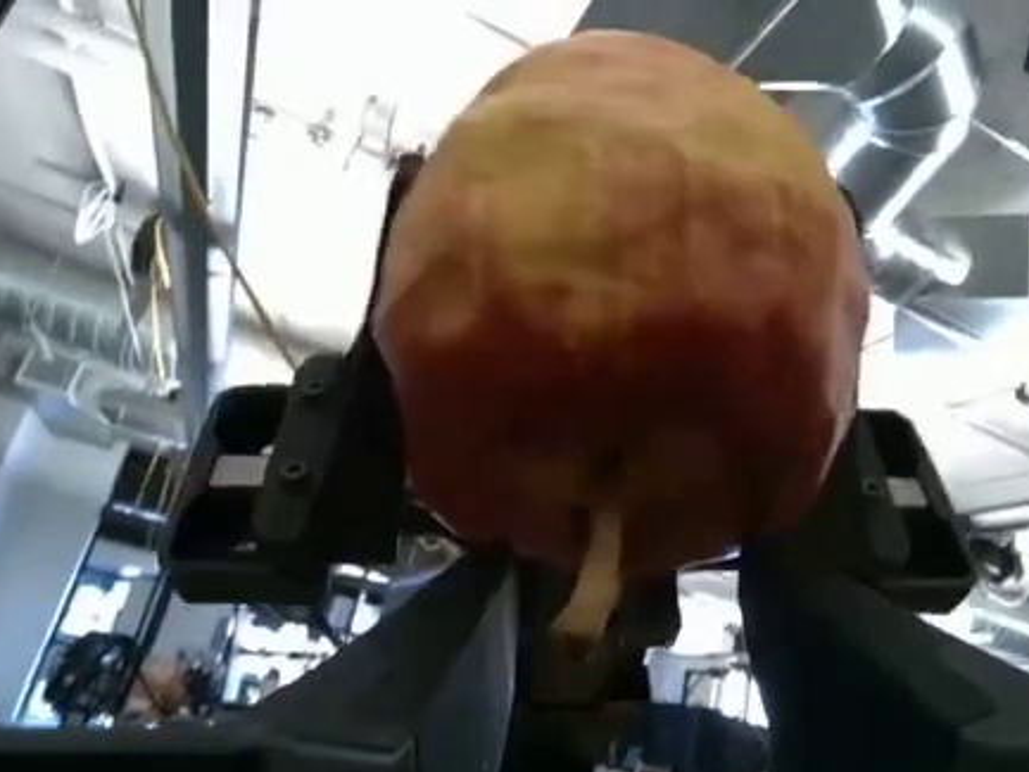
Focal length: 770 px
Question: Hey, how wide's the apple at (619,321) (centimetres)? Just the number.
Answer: 6.6

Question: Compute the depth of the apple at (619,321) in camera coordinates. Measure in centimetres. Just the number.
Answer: 8.7

